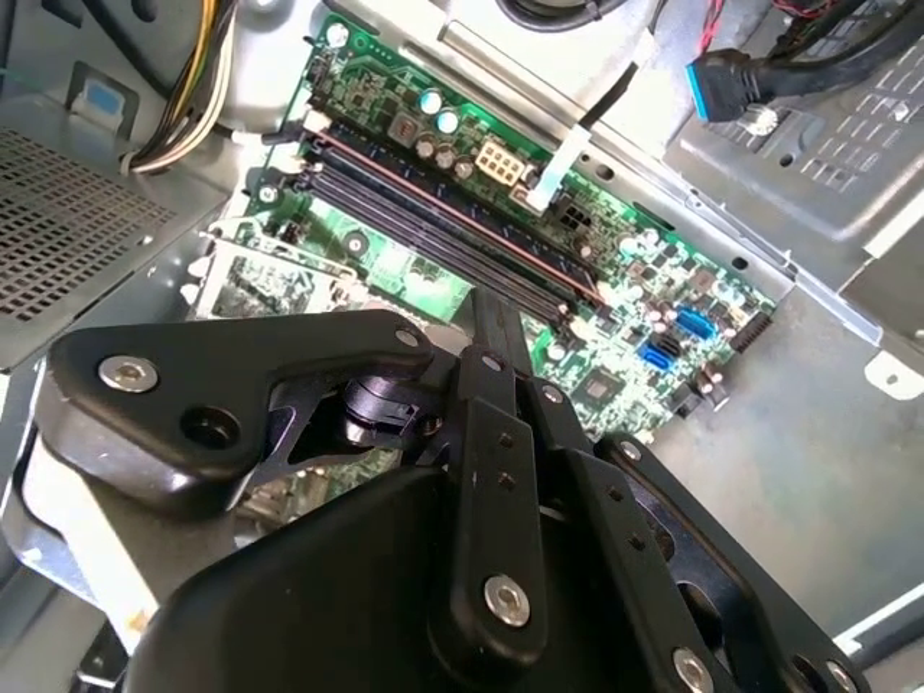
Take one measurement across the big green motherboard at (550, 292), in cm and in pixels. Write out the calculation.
Physical size ≈ 24.0 cm
Edge pixels: (268, 161), (721, 372)
Size in the image = √((721 - 268)² + (372 - 161)²) = 500 px
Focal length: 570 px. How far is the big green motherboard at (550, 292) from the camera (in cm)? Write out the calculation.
Distance = focal length × physical size / size in the image = 570 × 24.0 / 500 = 27.4 cm
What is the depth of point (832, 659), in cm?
8.3
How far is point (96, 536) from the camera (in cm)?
6.4
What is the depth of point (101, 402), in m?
0.065
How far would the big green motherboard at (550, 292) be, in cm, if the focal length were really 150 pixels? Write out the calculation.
Distance = focal length × physical size / size in the image = 150 × 24.0 / 500 = 7.2 cm
